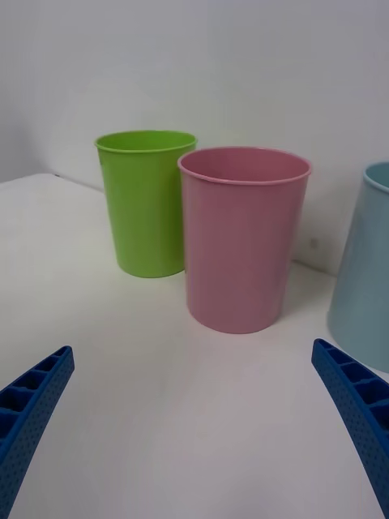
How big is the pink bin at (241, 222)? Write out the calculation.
Actual size ≈ 26.5 cm
Opposite edges: (244, 147), (244, 332)
Size in the image = 332 - 147 = 185 px
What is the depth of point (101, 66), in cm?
72.6
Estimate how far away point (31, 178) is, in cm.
104.8
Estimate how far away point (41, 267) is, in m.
0.597
